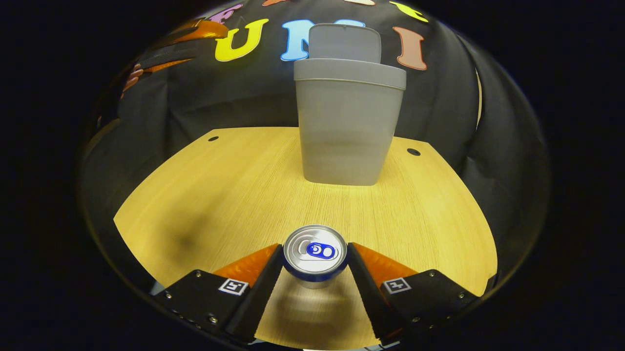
Does the surface at (315,166) appear closer to the camera than the surface at (365,269) in this picture? Return a boolean. -> false
For this image, is the surface at (310,229) less than 60 mm away from the camera? Return a boolean. -> false
does the camera sit more than 200 mm from the surface at (205,175)
Return a boolean. -> true
How far away does the surface at (217,212) sit from the point where this was shot? -> about 260 mm
So how far away from us is the surface at (324,104) in this picture? -> about 223 mm
